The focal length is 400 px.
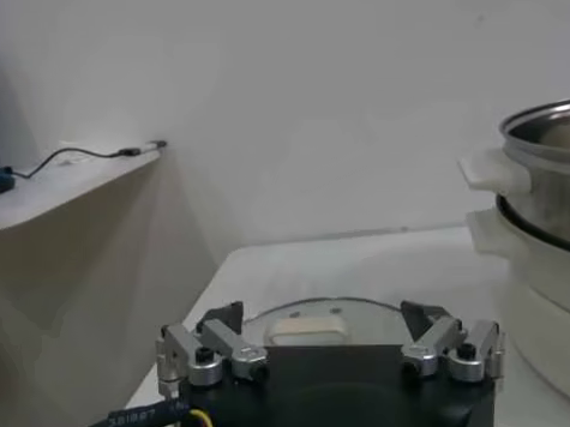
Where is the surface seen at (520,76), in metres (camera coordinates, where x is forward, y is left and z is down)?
(0.574, -0.354, -0.206)

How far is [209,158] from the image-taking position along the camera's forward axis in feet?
2.338

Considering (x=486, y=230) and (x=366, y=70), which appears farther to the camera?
(x=366, y=70)

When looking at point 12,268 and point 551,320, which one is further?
point 12,268

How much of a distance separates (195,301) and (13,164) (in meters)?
0.442

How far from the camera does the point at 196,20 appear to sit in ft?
2.088

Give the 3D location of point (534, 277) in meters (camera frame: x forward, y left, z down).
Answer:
(0.312, -0.205, 0.053)

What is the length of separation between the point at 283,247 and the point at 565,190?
50.5 centimetres

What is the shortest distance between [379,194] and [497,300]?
0.272 meters

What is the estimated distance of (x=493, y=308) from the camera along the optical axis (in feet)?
1.470

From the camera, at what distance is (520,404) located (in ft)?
1.061

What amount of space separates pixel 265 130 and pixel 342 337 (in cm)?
41.4

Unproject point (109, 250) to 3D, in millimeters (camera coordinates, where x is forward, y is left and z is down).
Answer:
(817, 356, 75)

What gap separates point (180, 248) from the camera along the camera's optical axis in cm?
78.7

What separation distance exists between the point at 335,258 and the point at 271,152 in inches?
8.34

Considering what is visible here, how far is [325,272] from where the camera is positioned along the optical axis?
23.73 inches

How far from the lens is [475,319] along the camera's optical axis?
17.11 inches

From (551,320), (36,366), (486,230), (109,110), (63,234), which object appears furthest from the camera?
(36,366)

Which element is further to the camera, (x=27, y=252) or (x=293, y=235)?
(x=27, y=252)

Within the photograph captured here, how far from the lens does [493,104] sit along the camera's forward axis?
23.42 inches

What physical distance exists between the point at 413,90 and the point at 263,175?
287mm

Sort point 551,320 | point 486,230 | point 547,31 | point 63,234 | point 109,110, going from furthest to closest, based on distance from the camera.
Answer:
point 63,234
point 109,110
point 547,31
point 486,230
point 551,320

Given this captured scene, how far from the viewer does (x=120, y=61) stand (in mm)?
682
